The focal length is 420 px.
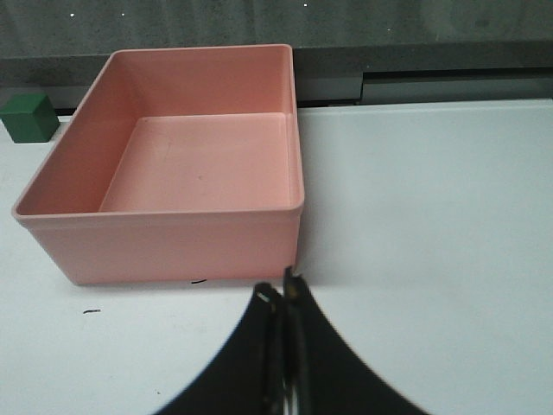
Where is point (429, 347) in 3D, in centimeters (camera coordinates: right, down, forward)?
(12.9, 12.4, 35.7)

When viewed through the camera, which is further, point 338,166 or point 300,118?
point 300,118

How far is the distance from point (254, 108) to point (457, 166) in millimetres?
287

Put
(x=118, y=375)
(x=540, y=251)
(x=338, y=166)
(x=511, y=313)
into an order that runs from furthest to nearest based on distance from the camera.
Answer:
(x=338, y=166) > (x=540, y=251) > (x=511, y=313) > (x=118, y=375)

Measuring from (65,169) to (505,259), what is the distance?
1.450 ft

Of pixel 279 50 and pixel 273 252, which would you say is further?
pixel 279 50

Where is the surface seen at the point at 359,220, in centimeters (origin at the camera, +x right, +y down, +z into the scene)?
(9.4, 2.5, 46.7)

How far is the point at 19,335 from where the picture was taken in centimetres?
37.7

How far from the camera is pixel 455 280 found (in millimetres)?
405

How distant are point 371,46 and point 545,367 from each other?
1.391ft

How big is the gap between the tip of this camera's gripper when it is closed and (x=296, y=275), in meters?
0.302

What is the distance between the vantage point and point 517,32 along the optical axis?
59.6cm

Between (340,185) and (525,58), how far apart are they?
12.98 inches

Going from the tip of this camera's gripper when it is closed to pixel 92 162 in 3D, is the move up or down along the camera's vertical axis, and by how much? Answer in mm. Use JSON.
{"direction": "up", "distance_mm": 71}

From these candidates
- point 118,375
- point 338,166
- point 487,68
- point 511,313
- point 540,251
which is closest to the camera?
point 118,375

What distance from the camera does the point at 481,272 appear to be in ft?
1.348

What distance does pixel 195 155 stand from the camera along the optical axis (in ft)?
1.832

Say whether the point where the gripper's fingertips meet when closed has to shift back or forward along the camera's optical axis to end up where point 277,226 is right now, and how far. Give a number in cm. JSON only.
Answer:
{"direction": "forward", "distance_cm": 23.6}

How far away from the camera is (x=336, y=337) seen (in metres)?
0.084

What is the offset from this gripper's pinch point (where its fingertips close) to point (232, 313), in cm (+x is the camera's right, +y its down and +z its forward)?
(-4.0, 7.3, 26.9)

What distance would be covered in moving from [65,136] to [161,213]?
16.5 centimetres

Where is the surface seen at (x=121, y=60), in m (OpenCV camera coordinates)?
(-0.202, -0.182, 0.569)

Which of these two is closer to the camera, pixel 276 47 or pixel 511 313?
pixel 511 313

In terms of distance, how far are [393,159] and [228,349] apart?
497 mm

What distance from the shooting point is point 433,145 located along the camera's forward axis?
1.846 ft

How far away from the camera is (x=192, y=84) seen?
59.6cm

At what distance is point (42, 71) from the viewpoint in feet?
1.971
